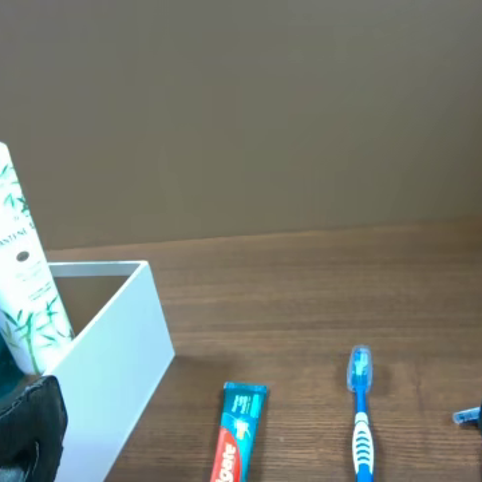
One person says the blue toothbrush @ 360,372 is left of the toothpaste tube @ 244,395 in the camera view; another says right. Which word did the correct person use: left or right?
right
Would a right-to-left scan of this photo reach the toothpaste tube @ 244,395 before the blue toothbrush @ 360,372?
no
